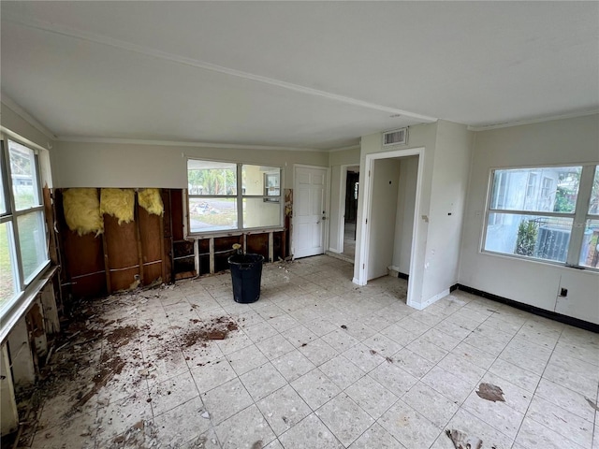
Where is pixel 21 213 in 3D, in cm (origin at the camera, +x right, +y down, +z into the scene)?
(-258, -10, 232)

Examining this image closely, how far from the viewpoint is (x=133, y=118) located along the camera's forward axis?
2781 mm

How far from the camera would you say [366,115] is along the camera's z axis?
2.83 metres

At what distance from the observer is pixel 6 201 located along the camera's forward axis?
2035 millimetres

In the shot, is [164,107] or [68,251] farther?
[68,251]

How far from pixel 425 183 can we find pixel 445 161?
1.35 feet

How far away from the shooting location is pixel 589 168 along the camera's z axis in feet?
9.45

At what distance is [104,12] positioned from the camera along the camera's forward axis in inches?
44.3

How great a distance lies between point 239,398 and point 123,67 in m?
2.52

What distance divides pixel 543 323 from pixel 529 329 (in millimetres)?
345

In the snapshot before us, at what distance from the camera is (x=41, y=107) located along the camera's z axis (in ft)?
7.59

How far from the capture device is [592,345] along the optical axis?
2715mm

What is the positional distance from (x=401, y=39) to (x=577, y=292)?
3725 mm

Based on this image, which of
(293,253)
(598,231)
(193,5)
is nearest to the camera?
(193,5)

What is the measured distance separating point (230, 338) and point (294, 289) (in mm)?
1500

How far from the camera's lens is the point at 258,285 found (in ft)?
11.8

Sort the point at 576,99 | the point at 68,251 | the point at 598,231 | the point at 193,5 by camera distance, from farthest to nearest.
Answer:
the point at 68,251
the point at 598,231
the point at 576,99
the point at 193,5

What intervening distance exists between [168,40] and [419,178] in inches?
122

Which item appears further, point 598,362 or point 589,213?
point 589,213

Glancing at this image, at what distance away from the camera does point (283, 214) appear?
5.52m

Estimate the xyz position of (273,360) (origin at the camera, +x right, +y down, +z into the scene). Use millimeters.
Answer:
(-248, 1312, 2406)

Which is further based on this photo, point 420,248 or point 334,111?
point 420,248

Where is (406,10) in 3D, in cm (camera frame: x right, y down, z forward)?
(49, -97, 113)
